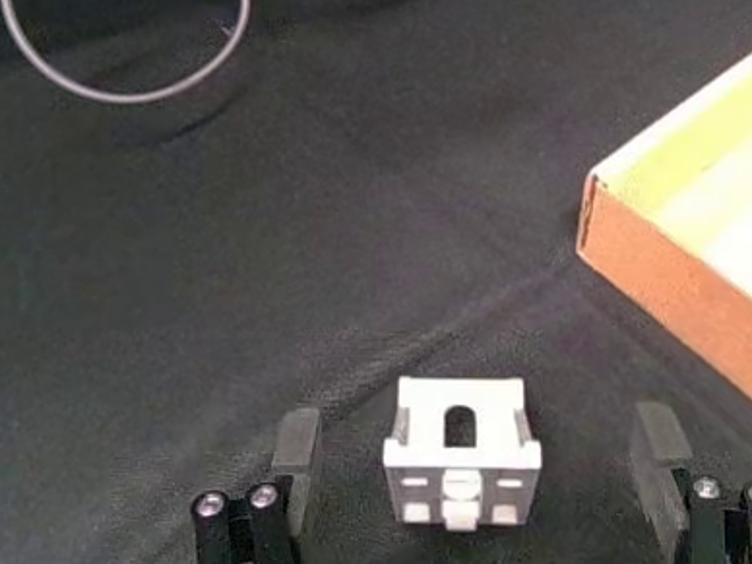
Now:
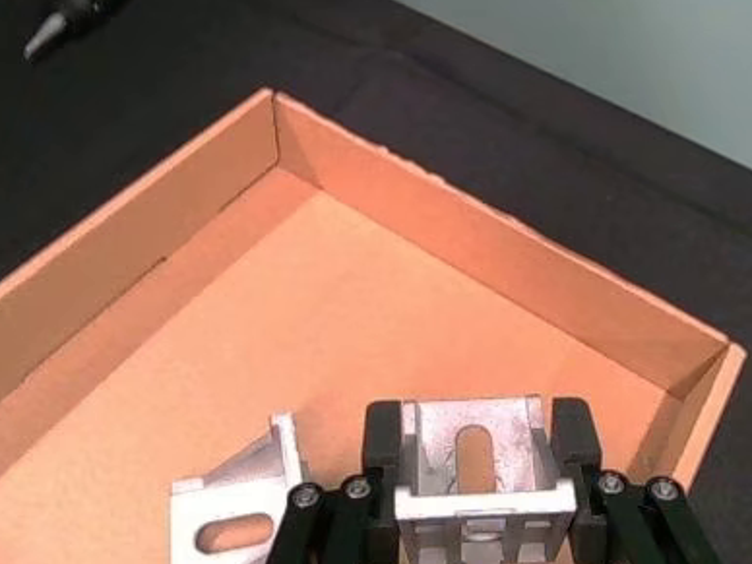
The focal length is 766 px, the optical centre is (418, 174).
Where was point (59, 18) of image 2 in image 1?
out of view
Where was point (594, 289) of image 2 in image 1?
out of view
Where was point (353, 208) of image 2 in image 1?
out of view
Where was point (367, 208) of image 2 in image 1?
out of view
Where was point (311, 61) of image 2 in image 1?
out of view
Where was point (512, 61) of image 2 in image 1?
out of view
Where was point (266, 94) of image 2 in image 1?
out of view
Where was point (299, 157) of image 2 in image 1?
out of view
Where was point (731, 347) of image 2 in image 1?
out of view
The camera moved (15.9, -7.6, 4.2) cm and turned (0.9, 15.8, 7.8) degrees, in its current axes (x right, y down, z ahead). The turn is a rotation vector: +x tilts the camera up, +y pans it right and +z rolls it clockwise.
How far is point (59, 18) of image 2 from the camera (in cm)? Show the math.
In image 1: out of view, so can't triangulate
Estimated depth ≈ 36.8 cm
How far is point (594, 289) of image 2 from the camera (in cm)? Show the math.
In image 1: out of view, so can't triangulate
Estimated depth ≈ 26.6 cm
